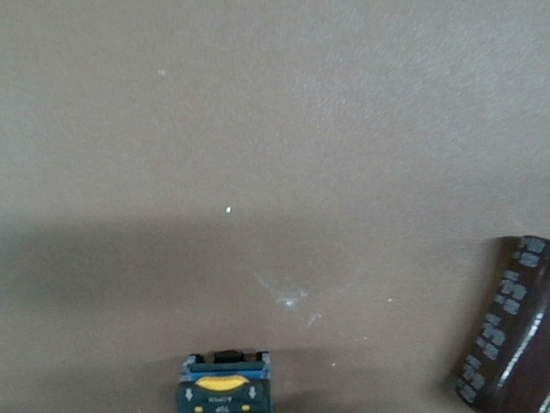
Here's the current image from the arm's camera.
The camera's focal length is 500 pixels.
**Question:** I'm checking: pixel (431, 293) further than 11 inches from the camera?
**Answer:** No

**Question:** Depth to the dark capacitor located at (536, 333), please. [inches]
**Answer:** Roughly 6.4 inches

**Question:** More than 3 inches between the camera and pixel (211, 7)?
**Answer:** Yes

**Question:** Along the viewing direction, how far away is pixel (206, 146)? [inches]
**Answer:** Roughly 6.8 inches

